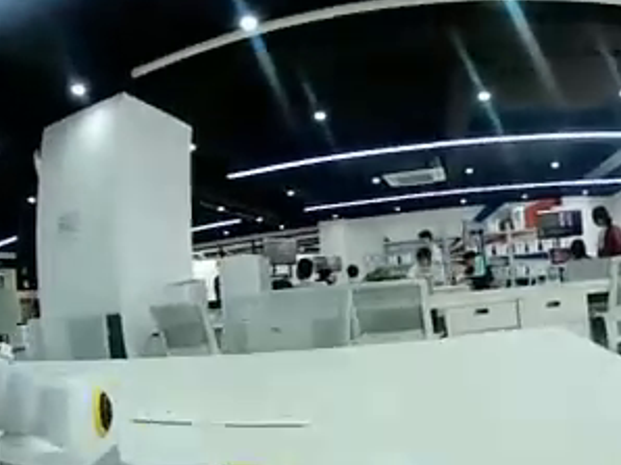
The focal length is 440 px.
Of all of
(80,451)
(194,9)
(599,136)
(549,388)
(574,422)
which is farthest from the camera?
(599,136)

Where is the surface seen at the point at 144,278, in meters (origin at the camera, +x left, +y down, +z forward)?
(1.310, 0.313, 3.246)

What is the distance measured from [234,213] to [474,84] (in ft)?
11.06

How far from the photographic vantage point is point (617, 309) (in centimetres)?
198.4

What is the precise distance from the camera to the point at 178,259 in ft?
12.22

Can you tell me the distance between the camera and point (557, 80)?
151.18 inches

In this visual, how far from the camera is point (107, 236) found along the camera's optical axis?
3.02 metres

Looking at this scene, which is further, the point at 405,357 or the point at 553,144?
the point at 553,144

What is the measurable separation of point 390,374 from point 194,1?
3.08 m

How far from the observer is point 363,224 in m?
5.34

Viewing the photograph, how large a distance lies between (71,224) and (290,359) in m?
2.86

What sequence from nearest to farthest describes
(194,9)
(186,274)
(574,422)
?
1. (574,422)
2. (194,9)
3. (186,274)

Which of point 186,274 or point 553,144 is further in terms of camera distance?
point 553,144

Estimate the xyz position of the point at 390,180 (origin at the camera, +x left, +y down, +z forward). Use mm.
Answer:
(-944, -628, 5187)

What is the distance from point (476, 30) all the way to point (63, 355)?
3693 millimetres

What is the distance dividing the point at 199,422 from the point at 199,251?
18.153 feet

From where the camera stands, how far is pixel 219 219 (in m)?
5.80

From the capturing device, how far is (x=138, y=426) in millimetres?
555

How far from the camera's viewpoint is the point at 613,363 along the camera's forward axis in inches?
20.51

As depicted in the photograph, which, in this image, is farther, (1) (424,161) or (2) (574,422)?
(1) (424,161)

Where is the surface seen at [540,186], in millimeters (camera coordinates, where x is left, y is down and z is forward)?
(-2703, -605, 4709)

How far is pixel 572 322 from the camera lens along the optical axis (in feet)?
6.72

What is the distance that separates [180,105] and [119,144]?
141.3cm
